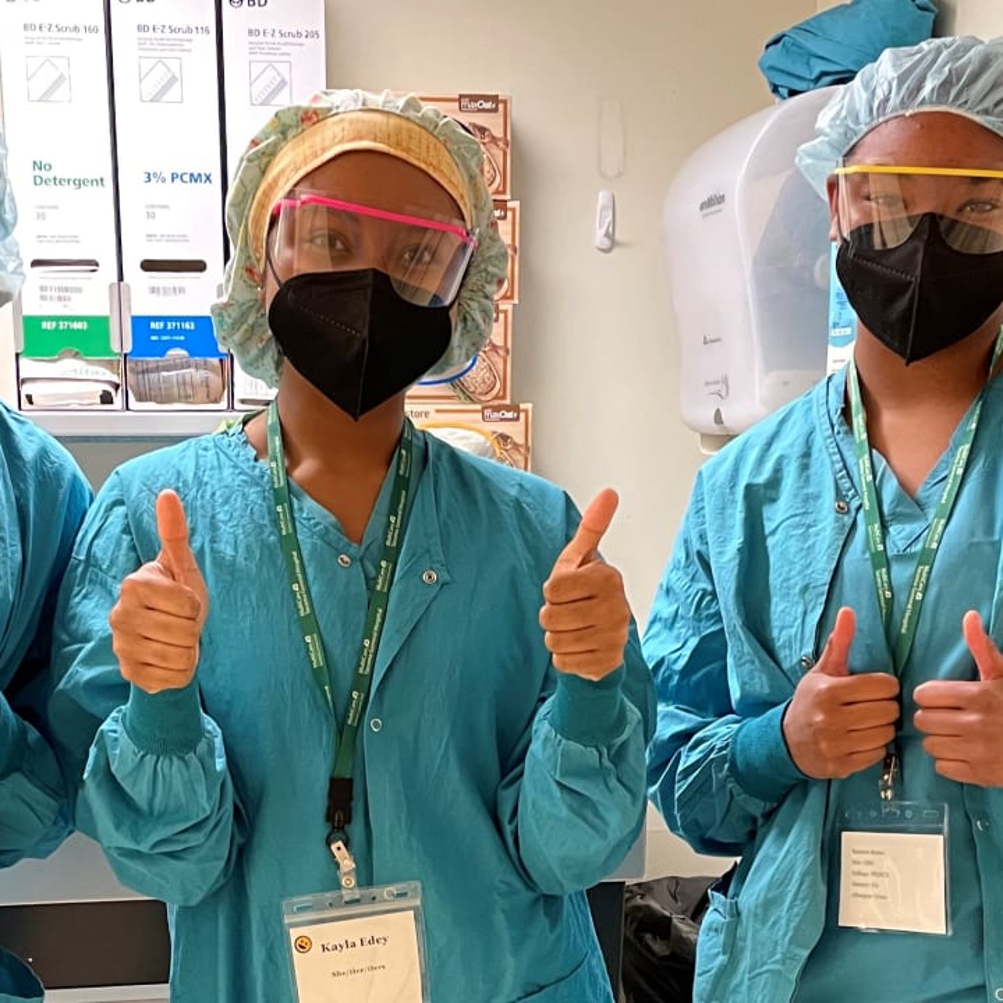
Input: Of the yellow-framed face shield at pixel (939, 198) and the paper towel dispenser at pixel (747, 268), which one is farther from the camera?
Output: paper towel dispenser
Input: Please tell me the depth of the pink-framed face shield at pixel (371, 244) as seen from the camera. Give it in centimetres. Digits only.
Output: 92.6
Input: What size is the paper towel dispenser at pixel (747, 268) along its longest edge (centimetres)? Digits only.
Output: 43.2
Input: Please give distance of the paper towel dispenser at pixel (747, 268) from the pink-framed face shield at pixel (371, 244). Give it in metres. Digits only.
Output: 0.909
